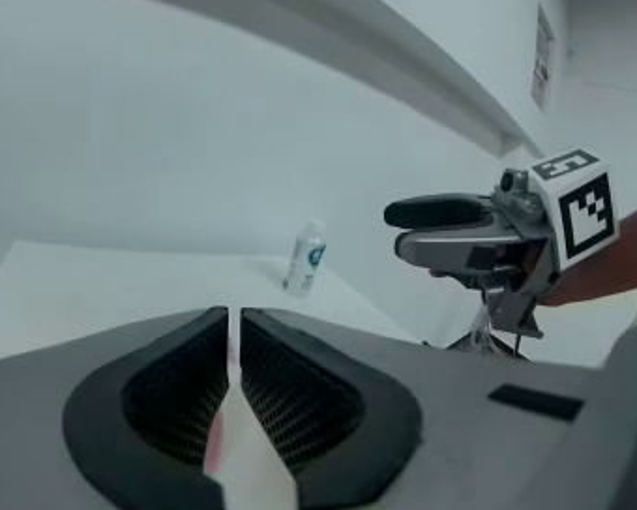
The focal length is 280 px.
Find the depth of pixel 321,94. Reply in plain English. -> 28.1 in or so.
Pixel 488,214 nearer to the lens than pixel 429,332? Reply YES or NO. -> YES
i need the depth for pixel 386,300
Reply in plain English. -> 55.4 in, roughly.
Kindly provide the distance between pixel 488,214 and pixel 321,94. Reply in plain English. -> Looks like 24.9 in.
